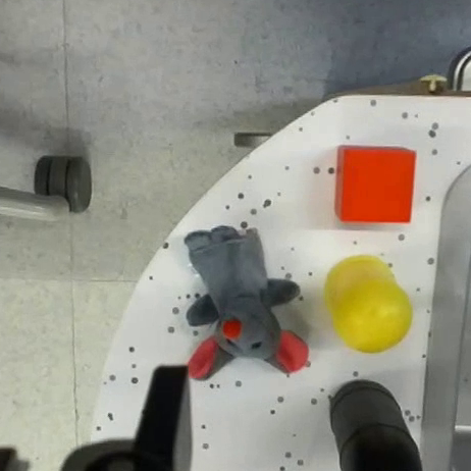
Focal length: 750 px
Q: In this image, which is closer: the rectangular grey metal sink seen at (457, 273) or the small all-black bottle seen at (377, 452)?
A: the small all-black bottle
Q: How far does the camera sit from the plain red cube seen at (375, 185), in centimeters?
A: about 30.2 cm
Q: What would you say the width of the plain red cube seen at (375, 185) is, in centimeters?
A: about 3.1 cm
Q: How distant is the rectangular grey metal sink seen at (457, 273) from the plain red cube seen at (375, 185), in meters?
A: about 0.065 m
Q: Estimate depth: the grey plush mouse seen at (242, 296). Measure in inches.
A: about 12.4 in
